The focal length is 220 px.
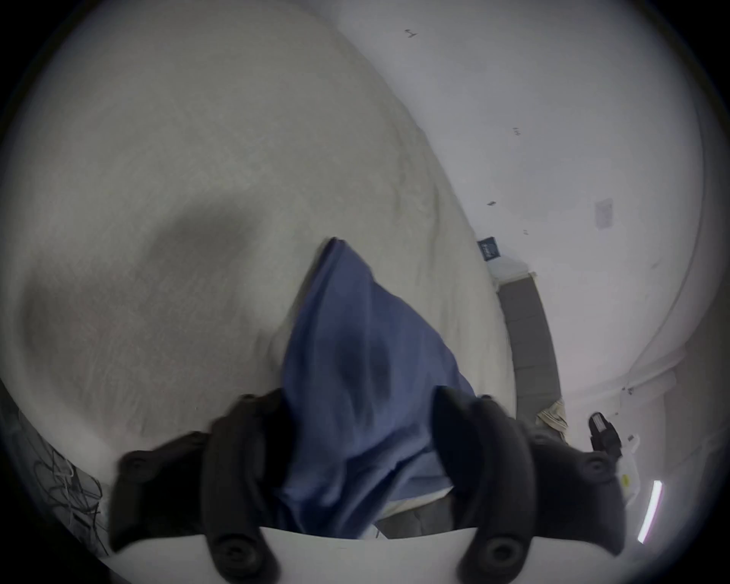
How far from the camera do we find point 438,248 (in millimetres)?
350

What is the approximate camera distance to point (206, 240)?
0.253 ft

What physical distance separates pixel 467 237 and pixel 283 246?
84.6 cm

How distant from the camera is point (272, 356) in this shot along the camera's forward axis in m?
0.093

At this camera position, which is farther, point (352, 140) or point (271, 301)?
point (352, 140)

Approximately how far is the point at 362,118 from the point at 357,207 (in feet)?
0.604

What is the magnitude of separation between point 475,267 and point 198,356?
82.0 cm

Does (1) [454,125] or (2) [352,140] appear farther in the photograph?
(1) [454,125]

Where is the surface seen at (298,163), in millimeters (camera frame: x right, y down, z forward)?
(-48, -93, 133)

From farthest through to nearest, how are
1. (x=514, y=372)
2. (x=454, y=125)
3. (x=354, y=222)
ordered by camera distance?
1. (x=514, y=372)
2. (x=454, y=125)
3. (x=354, y=222)

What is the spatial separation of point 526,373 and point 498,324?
0.331 meters

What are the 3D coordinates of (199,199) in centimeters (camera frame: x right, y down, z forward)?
(-7.7, -4.4, 7.5)

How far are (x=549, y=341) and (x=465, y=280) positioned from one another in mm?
895

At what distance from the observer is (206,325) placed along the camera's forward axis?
0.071 metres

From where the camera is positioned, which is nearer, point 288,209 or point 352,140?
point 288,209

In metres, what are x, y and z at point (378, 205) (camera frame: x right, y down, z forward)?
(0.013, -0.090, 0.211)

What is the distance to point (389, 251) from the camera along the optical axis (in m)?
0.206

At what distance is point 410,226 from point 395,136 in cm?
22.3

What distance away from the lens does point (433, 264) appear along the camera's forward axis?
31.0 centimetres

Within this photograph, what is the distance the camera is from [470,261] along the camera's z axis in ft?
2.170

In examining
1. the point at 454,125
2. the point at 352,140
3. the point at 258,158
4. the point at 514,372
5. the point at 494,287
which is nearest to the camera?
the point at 258,158

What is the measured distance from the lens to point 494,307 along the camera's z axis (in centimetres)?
96.1

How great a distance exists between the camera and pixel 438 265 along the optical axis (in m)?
0.329
